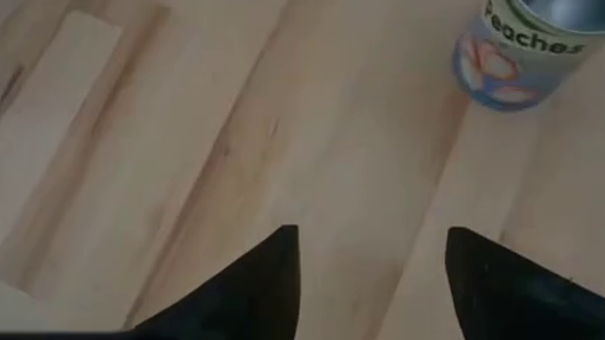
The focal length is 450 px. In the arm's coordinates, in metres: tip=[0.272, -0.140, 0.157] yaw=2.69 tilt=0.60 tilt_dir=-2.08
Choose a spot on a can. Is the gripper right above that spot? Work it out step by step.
Can: at (552, 7)
Where the gripper would land: (346, 273)
Error right in the picture ≈ 0.089 m
Error up in the picture ≈ 0.112 m
Picture right, in the arm's axes = (cos(yaw), sin(yaw)) = (cos(2.69), sin(2.69)) = (-0.900, 0.436)
Picture up, in the arm's axes = (-sin(yaw), cos(yaw)) = (-0.436, -0.900)
Move = error right * picture right + error up * picture up = 0.089 * (-0.900, 0.436) + 0.112 * (-0.436, -0.900) = (-0.129, -0.062) m
Target = tip + move = (0.272, -0.140) + (-0.129, -0.062) = (0.143, -0.202) m
Distance to move = sqrt((-0.129)^2 + (-0.062)^2) = 0.143 m
Lined up (within 0.02 m)? 0.143 >= 0.02, so no
